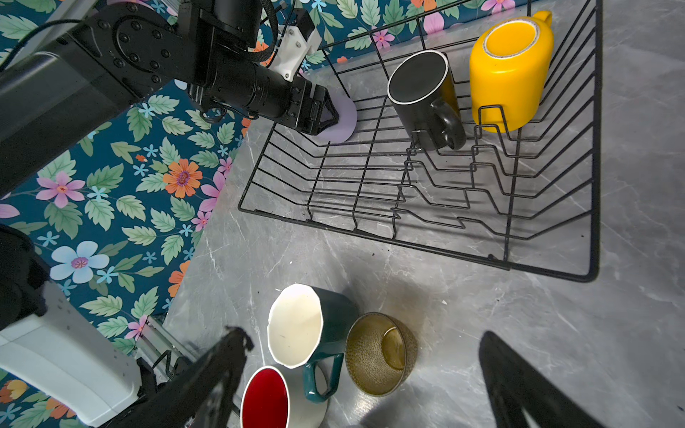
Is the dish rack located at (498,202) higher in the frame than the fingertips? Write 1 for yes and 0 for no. 1
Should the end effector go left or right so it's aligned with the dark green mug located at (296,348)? left
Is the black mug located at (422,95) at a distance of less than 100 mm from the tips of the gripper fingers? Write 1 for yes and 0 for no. 0
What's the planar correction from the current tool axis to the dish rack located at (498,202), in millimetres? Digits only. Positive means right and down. [+188, +52]
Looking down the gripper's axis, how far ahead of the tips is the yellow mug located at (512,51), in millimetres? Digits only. 229
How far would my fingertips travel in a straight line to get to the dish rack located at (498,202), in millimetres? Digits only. 297
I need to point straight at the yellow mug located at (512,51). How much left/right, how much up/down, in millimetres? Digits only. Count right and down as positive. [+164, -111]
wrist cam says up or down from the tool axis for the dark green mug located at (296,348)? down
